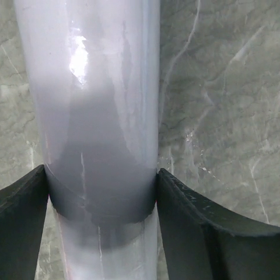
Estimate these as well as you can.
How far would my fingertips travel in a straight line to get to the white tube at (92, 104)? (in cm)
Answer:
6.4 cm.
